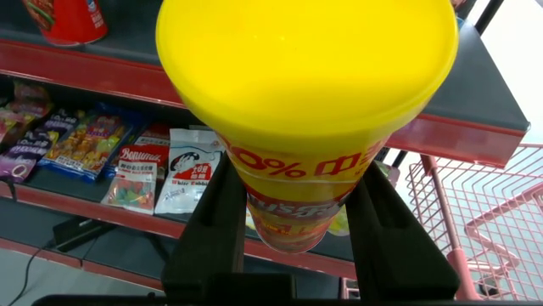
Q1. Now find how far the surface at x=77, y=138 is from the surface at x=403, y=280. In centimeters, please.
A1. 84.6 centimeters

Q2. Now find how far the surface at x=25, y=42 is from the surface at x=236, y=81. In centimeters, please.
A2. 40.1 centimeters

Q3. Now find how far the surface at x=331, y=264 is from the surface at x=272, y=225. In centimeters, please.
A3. 54.4 centimeters

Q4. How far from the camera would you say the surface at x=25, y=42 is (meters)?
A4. 0.327 meters

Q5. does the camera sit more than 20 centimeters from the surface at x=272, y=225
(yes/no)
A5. no

